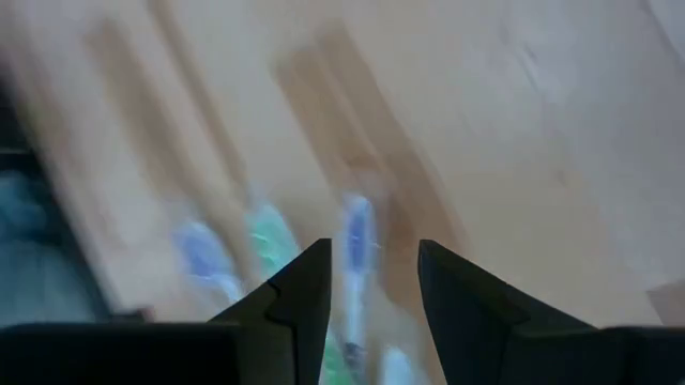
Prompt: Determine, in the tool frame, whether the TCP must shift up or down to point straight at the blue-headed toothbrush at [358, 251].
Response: Down.

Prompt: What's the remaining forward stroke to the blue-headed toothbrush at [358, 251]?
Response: 3.8 cm.

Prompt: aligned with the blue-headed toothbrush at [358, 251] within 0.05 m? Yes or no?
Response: Yes

